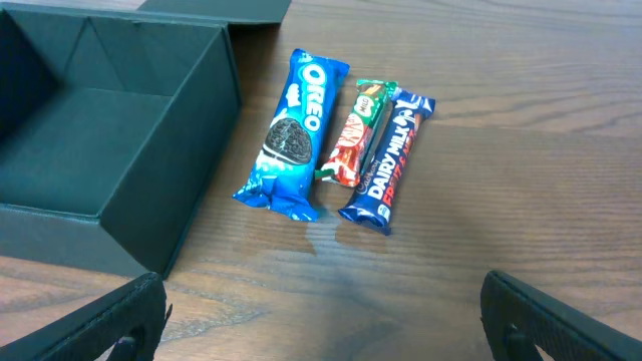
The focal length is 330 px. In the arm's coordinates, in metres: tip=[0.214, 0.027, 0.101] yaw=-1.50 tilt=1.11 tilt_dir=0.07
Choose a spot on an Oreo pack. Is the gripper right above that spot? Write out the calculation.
Oreo pack: at (289, 135)
Where the gripper would land: below the image
Gap right in the image ≈ -0.021 m
Gap up in the image ≈ 0.140 m
Image right, in the arm's axes = (cos(yaw), sin(yaw)) = (cos(-1.50), sin(-1.50)) = (0.071, -0.997)
Image up, in the arm's axes = (-sin(yaw), cos(yaw)) = (0.997, 0.071)
Move = gap right * image right + gap up * image up = -0.021 * (0.071, -0.997) + 0.140 * (0.997, 0.071) = (0.138, 0.031) m
Target = tip + move = (0.214, 0.027) + (0.138, 0.031) = (0.352, 0.058) m
Distance to move = sqrt(0.138^2 + 0.031^2) = 0.141 m
Lined up (within 0.02 m)? 0.141 >= 0.02, so no
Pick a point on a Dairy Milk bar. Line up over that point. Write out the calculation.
Dairy Milk bar: at (393, 154)
Where the gripper would land: below the image
Gap right in the image ≈ 0.057 m
Gap up in the image ≈ 0.139 m
Image right, in the arm's axes = (cos(yaw), sin(yaw)) = (cos(-1.50), sin(-1.50)) = (0.071, -0.997)
Image up, in the arm's axes = (-sin(yaw), cos(yaw)) = (0.997, 0.071)
Move = gap right * image right + gap up * image up = 0.057 * (0.071, -0.997) + 0.139 * (0.997, 0.071) = (0.143, -0.047) m
Target = tip + move = (0.214, 0.027) + (0.143, -0.047) = (0.357, -0.020) m
Distance to move = sqrt(0.143^2 + (-0.047)^2) = 0.151 m
Lined up before moving (within 0.02 m)? 0.151 >= 0.02, so no
